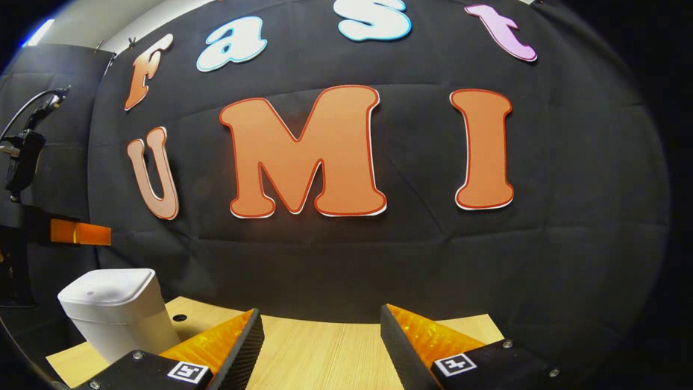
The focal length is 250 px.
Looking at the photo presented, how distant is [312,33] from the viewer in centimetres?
45.3

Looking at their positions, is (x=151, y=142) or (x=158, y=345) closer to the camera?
(x=158, y=345)

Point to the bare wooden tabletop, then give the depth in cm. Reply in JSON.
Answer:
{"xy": [319, 387], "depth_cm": 33.6}

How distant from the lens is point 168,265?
1.990ft

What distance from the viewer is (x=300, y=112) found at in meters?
0.471

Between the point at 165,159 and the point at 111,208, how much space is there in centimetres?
48.9

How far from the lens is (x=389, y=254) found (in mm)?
520

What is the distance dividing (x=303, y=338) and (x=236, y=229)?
382mm

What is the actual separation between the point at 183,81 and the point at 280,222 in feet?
1.875

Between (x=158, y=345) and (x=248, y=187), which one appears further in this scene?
(x=248, y=187)

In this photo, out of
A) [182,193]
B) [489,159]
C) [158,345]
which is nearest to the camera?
[158,345]

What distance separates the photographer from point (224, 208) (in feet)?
1.763

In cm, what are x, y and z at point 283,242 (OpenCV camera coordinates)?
(-14.9, 12.9, 53.7)

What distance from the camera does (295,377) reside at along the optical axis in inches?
14.24

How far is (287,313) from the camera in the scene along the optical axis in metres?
0.602

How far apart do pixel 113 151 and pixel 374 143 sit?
0.946m

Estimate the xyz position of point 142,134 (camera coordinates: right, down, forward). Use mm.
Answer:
(-658, -246, 541)

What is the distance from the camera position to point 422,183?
0.477 meters
